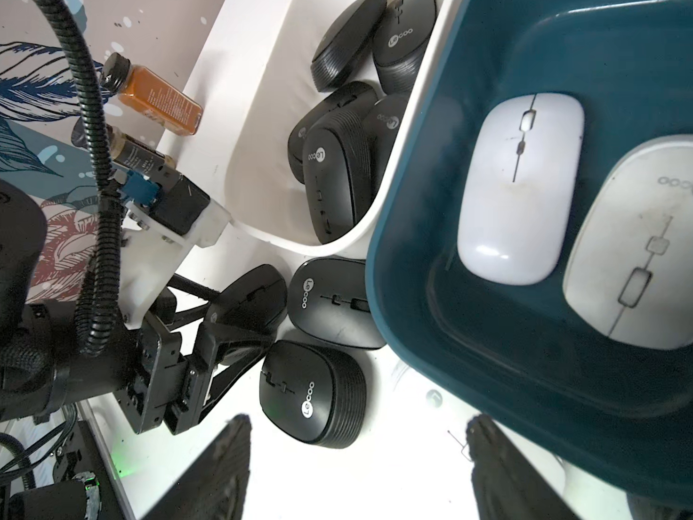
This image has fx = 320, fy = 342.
Which horizontal direction does the black mouse at pixel column 326, row 291 take toward the teal bin at pixel column 674, row 52 in this image, right or left?
right

Imagine someone sliding the white mouse at pixel column 518, row 195 over to the black mouse at pixel column 326, row 291. Right or left, in the image?
left

Relative to where the black mouse at pixel column 326, row 291 is in the frame, is the teal bin at pixel column 674, row 52 up or down?
up

Which is it in the photo: is the teal bin at pixel column 674, row 52 up or down from the white mouse at pixel column 518, row 195?
up

